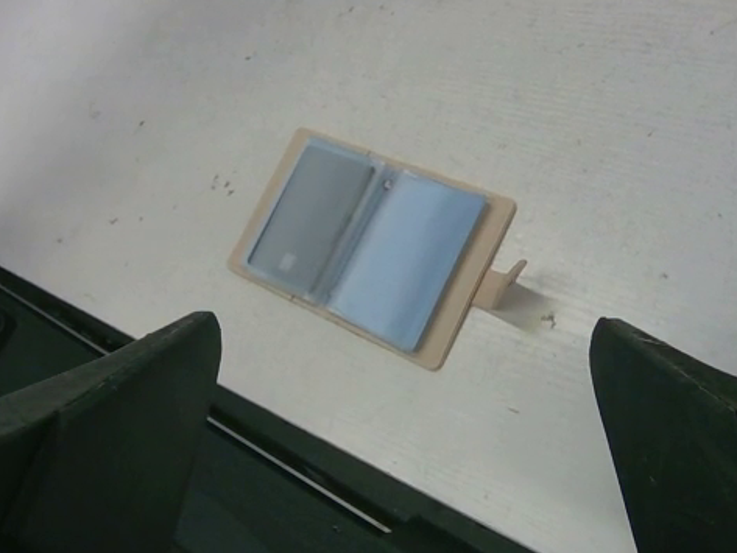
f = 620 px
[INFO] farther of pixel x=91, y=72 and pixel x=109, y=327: pixel x=91, y=72
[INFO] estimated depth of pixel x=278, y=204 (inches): 15.8
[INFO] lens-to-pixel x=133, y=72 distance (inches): 19.7
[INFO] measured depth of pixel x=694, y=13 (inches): 12.8
